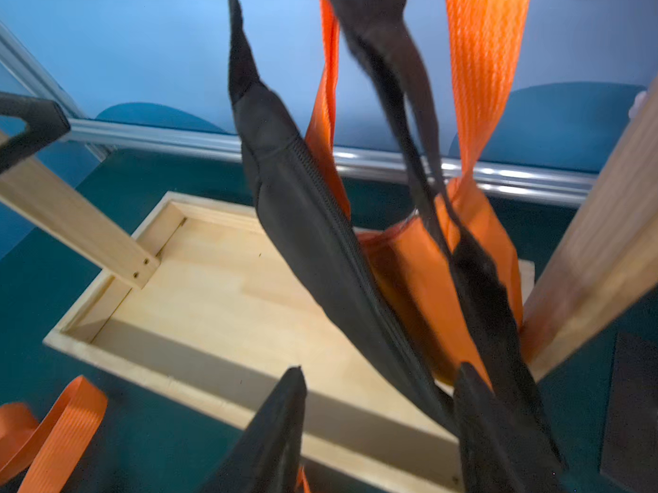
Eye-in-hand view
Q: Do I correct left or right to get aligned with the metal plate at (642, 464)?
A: right
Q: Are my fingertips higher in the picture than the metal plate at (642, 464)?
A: yep
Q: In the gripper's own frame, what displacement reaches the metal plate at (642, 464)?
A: right: 256 millimeters, then down: 252 millimeters, then forward: 111 millimeters
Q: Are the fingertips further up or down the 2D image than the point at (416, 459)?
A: up
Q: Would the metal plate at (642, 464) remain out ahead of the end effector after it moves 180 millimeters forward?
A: nope
